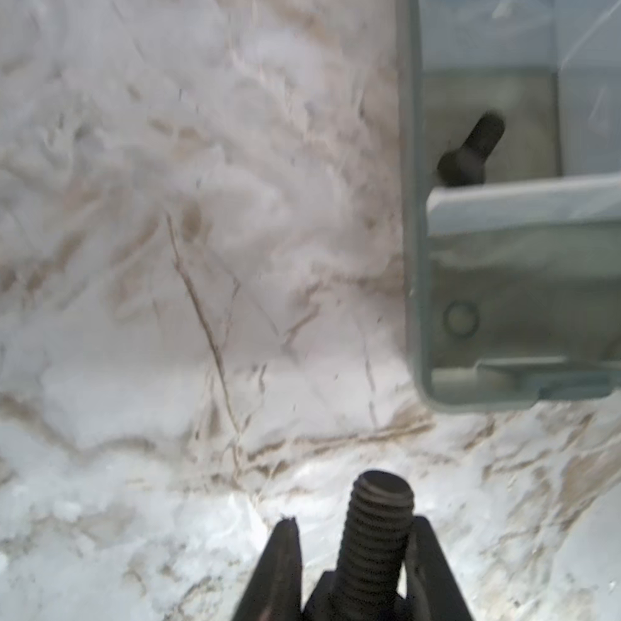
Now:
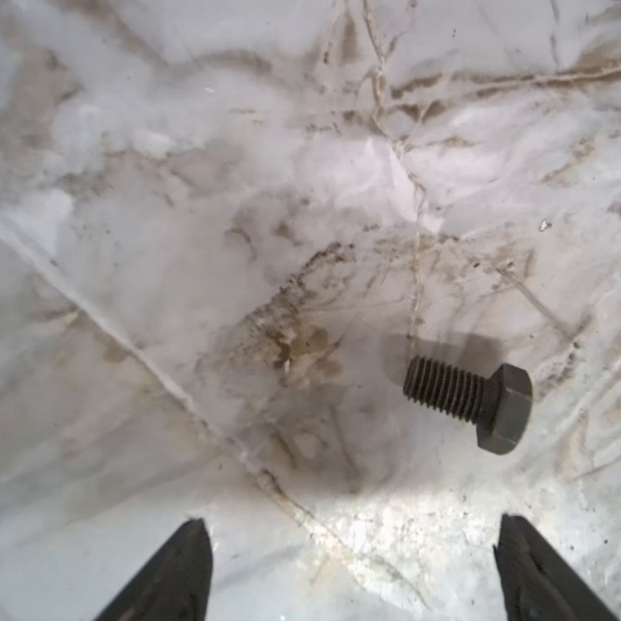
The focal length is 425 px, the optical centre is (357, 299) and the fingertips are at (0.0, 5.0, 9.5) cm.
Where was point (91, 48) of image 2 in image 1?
[23, 444]
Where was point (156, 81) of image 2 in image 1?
[70, 464]
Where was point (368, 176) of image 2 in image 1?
[231, 522]
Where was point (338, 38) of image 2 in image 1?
[206, 419]
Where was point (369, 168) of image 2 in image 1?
[231, 516]
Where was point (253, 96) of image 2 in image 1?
[142, 469]
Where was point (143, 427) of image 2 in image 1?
out of view
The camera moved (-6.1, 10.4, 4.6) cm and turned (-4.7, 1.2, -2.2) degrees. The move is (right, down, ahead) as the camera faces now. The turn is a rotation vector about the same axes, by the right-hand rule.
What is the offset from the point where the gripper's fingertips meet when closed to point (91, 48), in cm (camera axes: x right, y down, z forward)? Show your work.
Match in image 1: (23, 444)
Lens distortion: small, but non-square pixels can throw off triangulation
Depth ≈ 12.5 cm
Right of the camera ≈ -7.8 cm
Down from the camera ≈ -6.9 cm
From the fingertips = (right, down, depth) - fingertips = (-7.8, -6.9, 12.5) - (0.0, 5.0, 9.5) = (-7.8, -11.9, 3.0) cm
Is that point where the fingertips would close? no
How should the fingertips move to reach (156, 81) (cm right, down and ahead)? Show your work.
Match in image 1: (70, 464)
Lens distortion: small, but non-square pixels can throw off triangulation
Depth ≈ 12.7 cm
Right of the camera ≈ -6.0 cm
Down from the camera ≈ -6.1 cm
From the fingertips = (right, down, depth) - fingertips = (-6.0, -6.1, 12.7) - (0.0, 5.0, 9.5) = (-6.0, -11.1, 3.2) cm
Is that point where the fingertips would close? no
